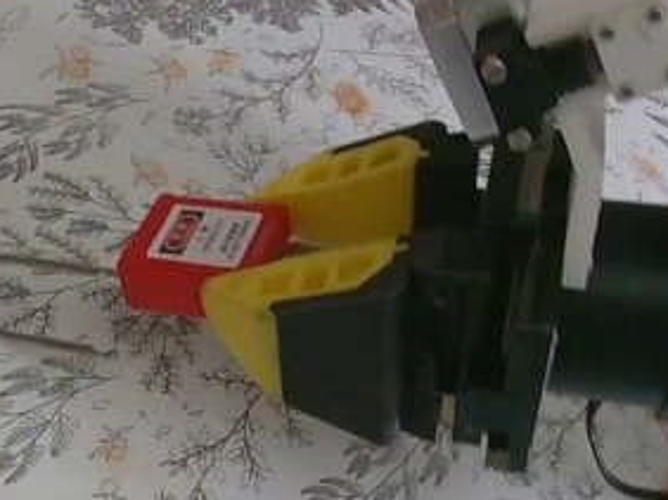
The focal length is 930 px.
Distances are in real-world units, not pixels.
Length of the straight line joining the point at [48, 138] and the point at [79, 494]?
Best guess: 156 millimetres.
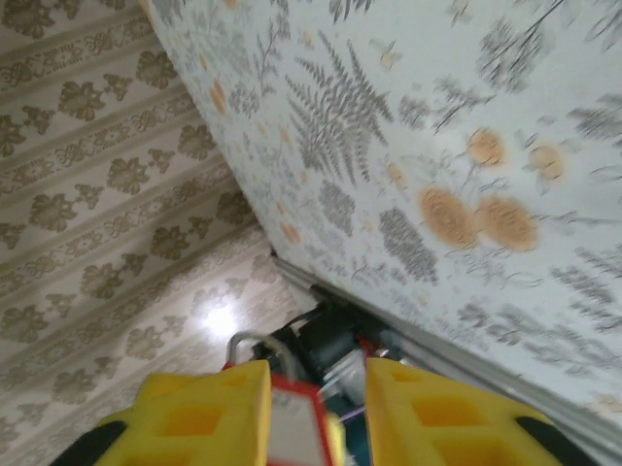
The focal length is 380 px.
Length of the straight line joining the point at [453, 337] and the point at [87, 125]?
Best guess: 661 millimetres.
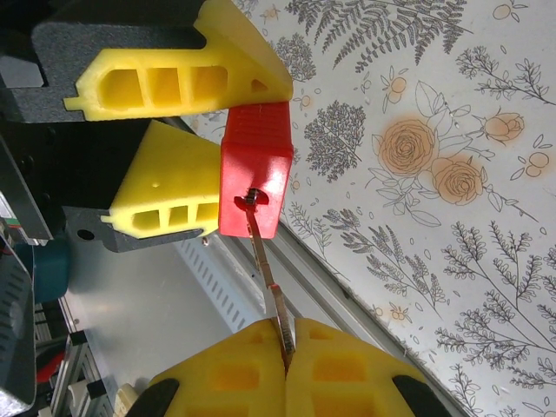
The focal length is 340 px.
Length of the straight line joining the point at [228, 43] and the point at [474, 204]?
Best guess: 179 millimetres.
